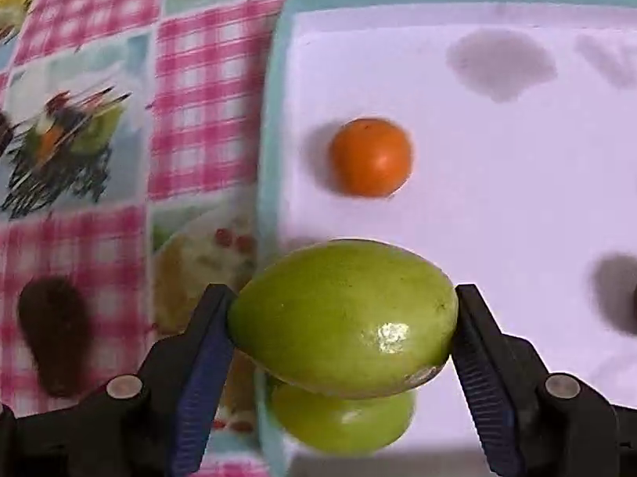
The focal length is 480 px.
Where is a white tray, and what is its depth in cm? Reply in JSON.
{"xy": [533, 194], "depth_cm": 20.5}
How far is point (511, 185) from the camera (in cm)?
20.8
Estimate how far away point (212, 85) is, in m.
0.256
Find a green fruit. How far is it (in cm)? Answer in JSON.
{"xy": [350, 317], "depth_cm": 9.3}
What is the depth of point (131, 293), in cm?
20.4
